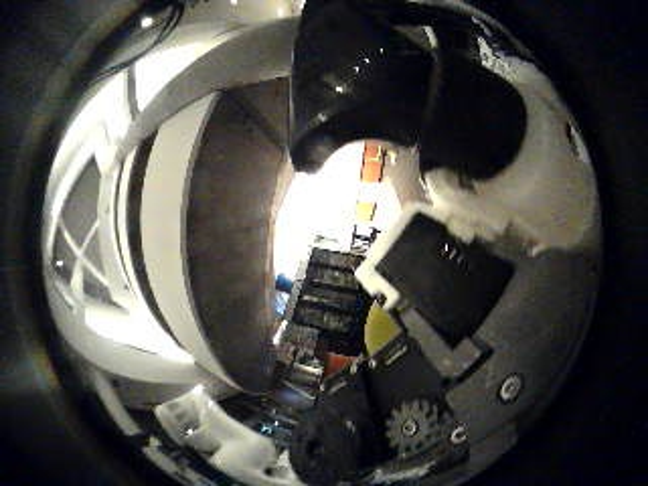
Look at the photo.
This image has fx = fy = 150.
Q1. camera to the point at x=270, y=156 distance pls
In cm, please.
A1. about 182.5 cm

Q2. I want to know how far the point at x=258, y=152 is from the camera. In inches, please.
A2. about 63.2 in

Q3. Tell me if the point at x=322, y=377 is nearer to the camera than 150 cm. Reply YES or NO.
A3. NO

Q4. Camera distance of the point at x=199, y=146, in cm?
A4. about 92.7 cm

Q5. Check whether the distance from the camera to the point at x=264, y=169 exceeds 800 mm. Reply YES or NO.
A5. YES

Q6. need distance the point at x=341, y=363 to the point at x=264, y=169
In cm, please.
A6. about 317.8 cm

